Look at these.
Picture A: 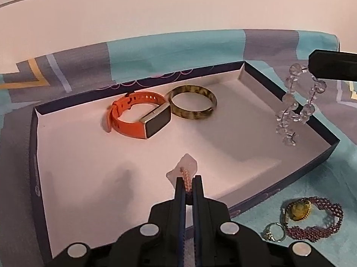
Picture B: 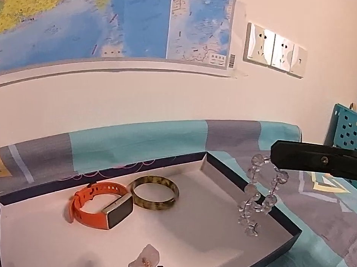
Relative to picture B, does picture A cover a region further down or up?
down
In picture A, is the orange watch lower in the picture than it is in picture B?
no
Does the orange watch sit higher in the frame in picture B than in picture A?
no
